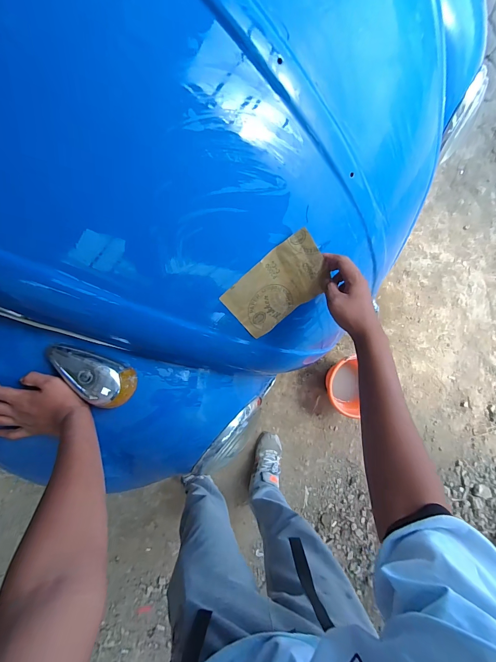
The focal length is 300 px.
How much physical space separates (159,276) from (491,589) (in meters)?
0.565

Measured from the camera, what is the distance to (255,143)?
1.343 ft

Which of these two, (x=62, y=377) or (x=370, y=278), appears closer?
(x=62, y=377)

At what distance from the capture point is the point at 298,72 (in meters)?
0.410

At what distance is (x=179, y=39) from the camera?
0.359 metres

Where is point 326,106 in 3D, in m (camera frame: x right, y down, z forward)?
(0.116, -0.329, 0.437)

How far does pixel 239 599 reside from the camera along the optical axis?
0.530 metres

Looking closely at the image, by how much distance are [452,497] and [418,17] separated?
159.9 cm

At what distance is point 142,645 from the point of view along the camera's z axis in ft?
3.797

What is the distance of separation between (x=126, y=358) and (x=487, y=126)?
1.967 m

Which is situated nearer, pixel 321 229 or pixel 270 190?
pixel 270 190

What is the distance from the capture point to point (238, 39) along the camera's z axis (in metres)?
0.373

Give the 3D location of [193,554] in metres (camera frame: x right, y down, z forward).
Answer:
(-0.116, 0.470, 0.625)

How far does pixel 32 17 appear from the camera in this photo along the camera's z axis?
1.071 ft

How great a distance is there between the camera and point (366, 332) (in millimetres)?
422

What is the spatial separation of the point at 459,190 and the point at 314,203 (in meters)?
1.395

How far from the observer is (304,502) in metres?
1.239

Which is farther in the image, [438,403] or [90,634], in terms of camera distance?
[438,403]

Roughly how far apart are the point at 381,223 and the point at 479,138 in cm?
141.5

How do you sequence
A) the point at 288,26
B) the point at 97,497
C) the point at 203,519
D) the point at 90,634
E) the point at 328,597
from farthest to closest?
1. the point at 203,519
2. the point at 328,597
3. the point at 288,26
4. the point at 97,497
5. the point at 90,634

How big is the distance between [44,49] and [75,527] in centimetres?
51.8

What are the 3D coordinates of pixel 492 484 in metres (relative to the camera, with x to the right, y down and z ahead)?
(1.077, 0.674, 1.306)

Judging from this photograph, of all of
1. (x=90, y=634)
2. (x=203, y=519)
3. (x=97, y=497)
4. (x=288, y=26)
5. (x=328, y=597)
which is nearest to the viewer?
(x=90, y=634)
